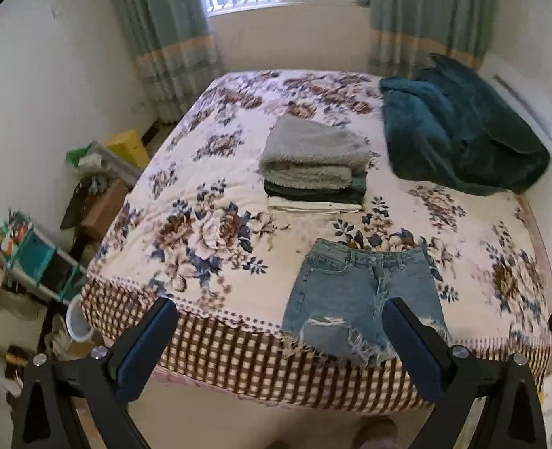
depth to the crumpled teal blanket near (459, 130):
72.1cm.
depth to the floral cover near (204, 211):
83.8cm.
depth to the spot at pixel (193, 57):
156.2cm.
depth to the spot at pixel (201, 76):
172.5cm.
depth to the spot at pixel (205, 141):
109.3cm.
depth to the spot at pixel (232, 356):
55.9cm.
